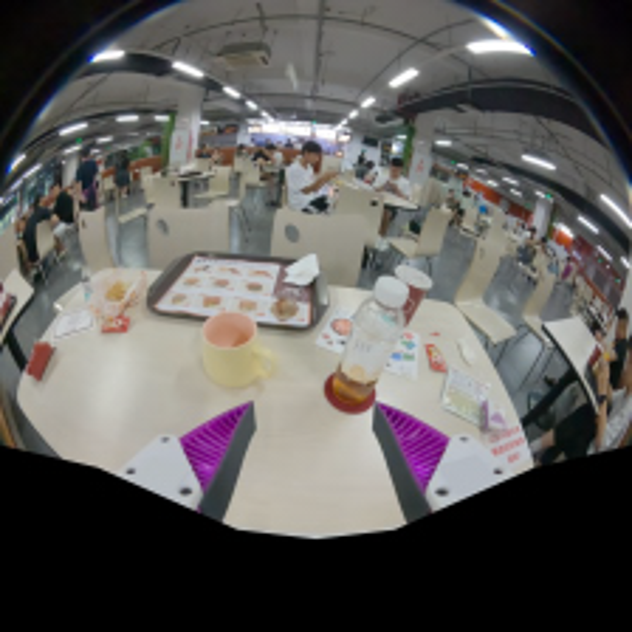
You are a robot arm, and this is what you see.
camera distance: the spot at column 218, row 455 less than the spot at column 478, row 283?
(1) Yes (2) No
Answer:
1
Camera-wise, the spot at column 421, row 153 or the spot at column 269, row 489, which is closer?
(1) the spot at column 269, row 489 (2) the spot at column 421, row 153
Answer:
1
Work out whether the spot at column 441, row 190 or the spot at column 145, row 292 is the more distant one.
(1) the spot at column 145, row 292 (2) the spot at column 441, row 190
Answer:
2
